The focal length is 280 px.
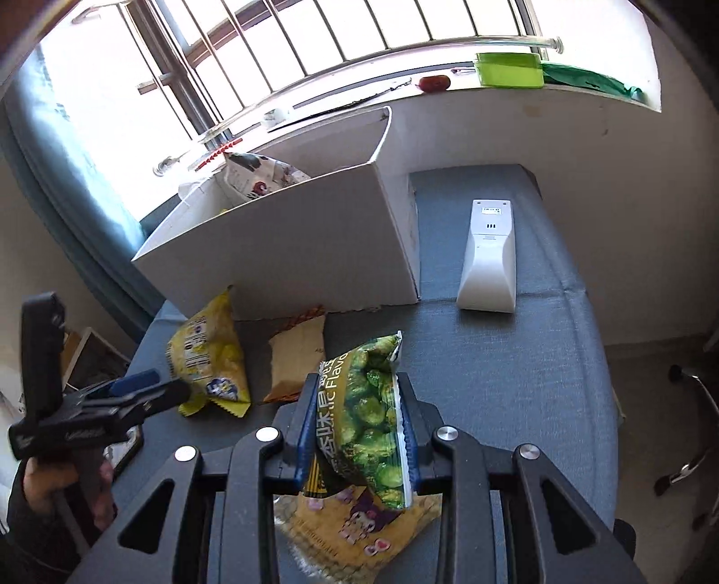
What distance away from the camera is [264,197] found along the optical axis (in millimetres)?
157

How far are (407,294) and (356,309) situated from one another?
4.7 centimetres

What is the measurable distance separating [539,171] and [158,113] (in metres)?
1.11

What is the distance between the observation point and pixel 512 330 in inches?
6.76

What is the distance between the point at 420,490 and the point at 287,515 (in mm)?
110

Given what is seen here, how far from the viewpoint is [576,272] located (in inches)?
7.00

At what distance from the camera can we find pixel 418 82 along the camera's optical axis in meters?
0.27

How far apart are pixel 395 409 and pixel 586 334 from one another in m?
0.16

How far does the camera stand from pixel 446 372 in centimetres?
17.3

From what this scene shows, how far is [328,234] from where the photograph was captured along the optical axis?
0.570ft

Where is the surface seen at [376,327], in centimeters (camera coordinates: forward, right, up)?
(21.7, 1.7, -1.3)

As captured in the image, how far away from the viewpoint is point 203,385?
19.3 centimetres

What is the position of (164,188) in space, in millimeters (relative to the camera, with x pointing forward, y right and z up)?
(681, -622, 403)

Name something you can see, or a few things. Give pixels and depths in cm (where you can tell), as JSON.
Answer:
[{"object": "green container", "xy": [510, 70]}, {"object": "yellow cookie packet", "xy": [355, 526], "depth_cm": 11.3}, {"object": "green garlic-pea bag", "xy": [366, 413], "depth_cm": 8.6}]

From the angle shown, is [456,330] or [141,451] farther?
[141,451]

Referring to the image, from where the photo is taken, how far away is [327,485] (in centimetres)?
8.4

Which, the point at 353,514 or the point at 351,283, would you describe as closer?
the point at 353,514

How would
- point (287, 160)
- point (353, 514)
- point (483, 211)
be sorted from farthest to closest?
point (287, 160), point (483, 211), point (353, 514)
